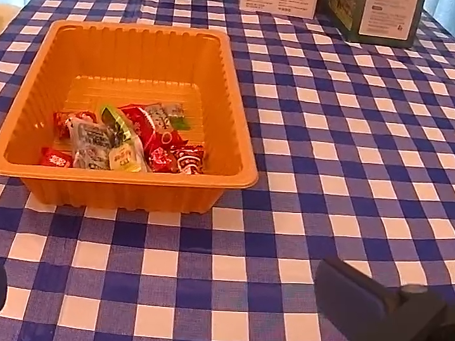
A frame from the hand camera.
(1) Is the orange plastic tray near (84,66) too wide for a 9.2 cm grip?
Solution: yes
(2) Which side of the image should the orange plastic tray near (84,66) move toward to become horizontally centred?
Solution: right
